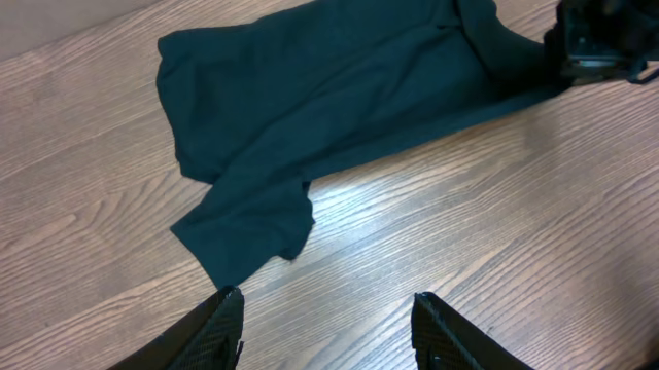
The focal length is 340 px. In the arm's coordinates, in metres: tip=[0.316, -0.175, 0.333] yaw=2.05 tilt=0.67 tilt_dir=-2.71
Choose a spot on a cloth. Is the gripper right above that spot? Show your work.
Cloth: pixel (303, 93)
Going straight down, the gripper lands at: (318, 269)
Error right in the image ≈ -0.027 m
Error up in the image ≈ 0.241 m
Image right, in the arm's axes = (cos(yaw), sin(yaw)) = (cos(2.05), sin(2.05)) = (-0.461, 0.887)
Image up, in the arm's axes = (-sin(yaw), cos(yaw)) = (-0.887, -0.461)
Move = error right × image right + error up × image up = -0.027 × (-0.461, 0.887) + 0.241 × (-0.887, -0.461) = (-0.201, -0.135) m
New position = tip + move = (0.316, -0.175) + (-0.201, -0.135) = (0.115, -0.310) m
Distance to move = √((-0.201)² + (-0.135)²) = 0.242 m
Lined up (within 0.02 m)? 0.242 ≥ 0.02, so no
